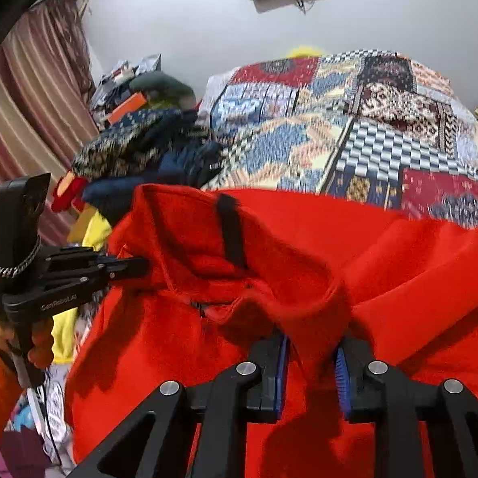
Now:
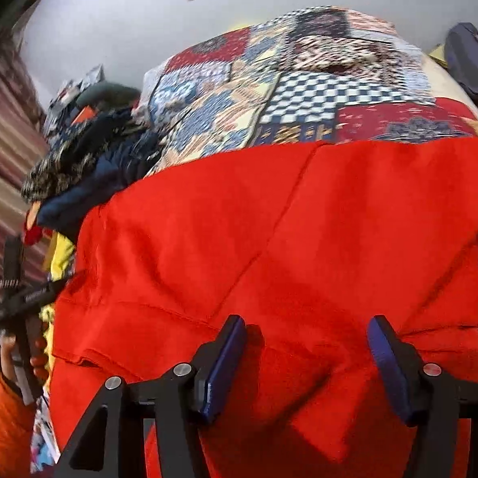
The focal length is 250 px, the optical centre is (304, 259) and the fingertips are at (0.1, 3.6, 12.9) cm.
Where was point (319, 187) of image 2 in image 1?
[390, 253]
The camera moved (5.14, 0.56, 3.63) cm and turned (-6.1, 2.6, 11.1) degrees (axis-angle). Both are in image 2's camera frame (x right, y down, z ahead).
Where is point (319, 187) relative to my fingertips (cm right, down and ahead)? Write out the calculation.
Match in image 1: (390, 253)
Lens distortion: too large to triangulate
Depth by eye: about 15.4 cm
Right of the camera = (x - centre x) * depth / focal length = (319 - 304) * 15.4 / 250 = 0.9 cm
Down from the camera = (y - centre y) * depth / focal length = (187 - 259) * 15.4 / 250 = -4.4 cm
Offset = (right, down, depth) - fingertips = (0.9, -4.4, 15.4) - (0.1, 3.6, 12.9) = (0.8, -8.0, 2.5) cm
Between the fingers? no
